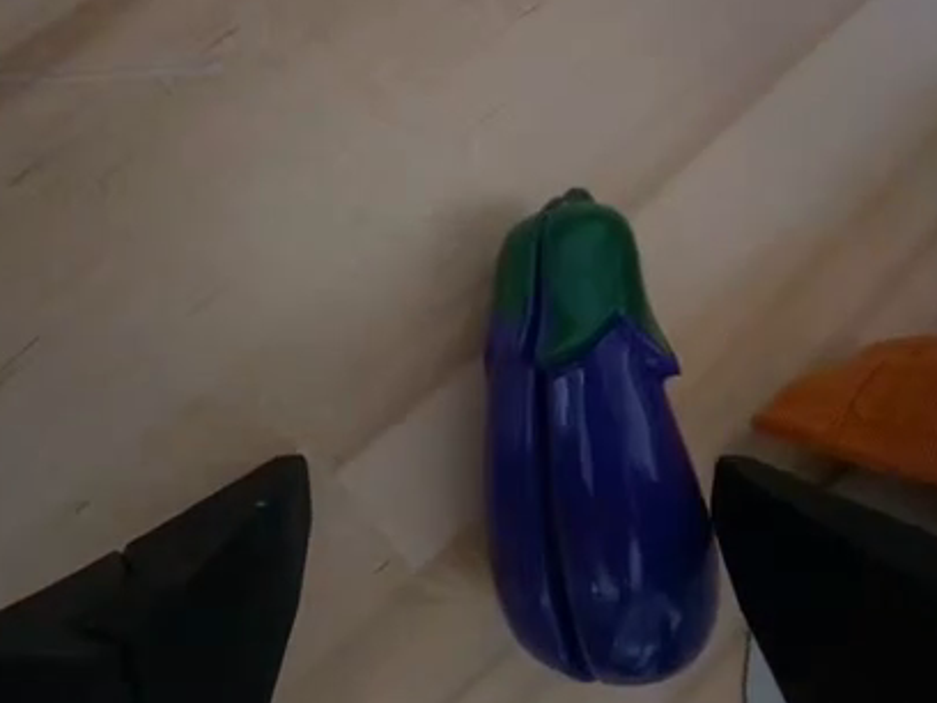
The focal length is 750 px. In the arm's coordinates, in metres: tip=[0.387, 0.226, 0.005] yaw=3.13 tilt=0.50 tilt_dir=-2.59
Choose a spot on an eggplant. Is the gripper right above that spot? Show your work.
Eggplant: pixel (593, 453)
Where the gripper would land: (516, 497)
Error right in the image ≈ 0.001 m
Error up in the image ≈ 0.009 m
Image right, in the arm's axes = (cos(yaw), sin(yaw)) = (cos(3.13), sin(3.13)) = (-1.000, 0.012)
Image up, in the arm's axes = (-sin(yaw), cos(yaw)) = (-0.012, -1.000)
Move = error right * image right + error up * image up = 0.001 * (-1.000, 0.012) + 0.009 * (-0.012, -1.000) = (-0.001, -0.009) m
Goal = tip + move = (0.387, 0.226) + (-0.001, -0.009) = (0.386, 0.217) m
Distance to move = sqrt((-0.001)^2 + (-0.009)^2) = 0.009 m
Lined up (within 0.02 m)? 0.009 < 0.02, so yes
